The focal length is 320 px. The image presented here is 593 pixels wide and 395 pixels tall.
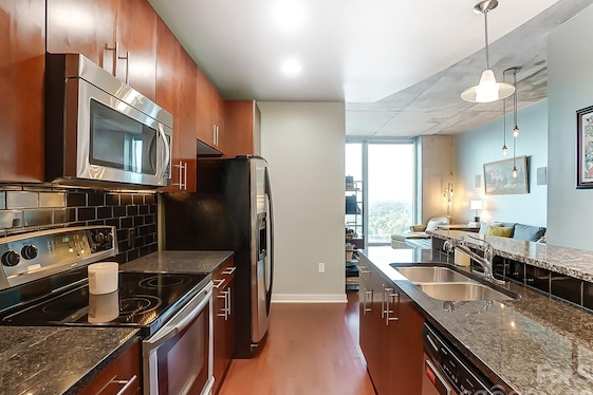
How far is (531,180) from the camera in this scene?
5153 millimetres

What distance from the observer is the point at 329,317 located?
3491 mm

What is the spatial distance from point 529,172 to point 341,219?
11.8ft

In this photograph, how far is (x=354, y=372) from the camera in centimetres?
240

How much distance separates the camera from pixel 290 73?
3024 millimetres

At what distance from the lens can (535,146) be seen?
199 inches

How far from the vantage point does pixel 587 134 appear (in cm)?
227

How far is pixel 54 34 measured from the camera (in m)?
1.09

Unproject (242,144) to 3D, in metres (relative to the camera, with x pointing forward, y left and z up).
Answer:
(3.52, 0.58, 0.58)

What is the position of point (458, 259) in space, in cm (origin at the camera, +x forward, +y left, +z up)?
(204, -106, -40)

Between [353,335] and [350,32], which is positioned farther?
[353,335]

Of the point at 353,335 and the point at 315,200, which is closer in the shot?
the point at 353,335

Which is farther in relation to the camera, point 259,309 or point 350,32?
point 259,309

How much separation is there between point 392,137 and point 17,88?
766cm

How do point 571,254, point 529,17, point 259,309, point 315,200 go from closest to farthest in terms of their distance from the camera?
point 571,254
point 529,17
point 259,309
point 315,200

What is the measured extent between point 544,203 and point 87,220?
5924mm

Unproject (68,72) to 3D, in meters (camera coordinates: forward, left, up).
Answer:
(1.10, 0.76, 0.42)

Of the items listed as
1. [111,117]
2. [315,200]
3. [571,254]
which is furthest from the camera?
[315,200]

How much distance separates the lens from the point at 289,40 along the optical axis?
2377 millimetres

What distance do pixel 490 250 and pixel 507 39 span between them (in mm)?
2183

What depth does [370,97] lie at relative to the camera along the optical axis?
3.81m

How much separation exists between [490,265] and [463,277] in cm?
21

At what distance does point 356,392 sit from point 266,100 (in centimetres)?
322
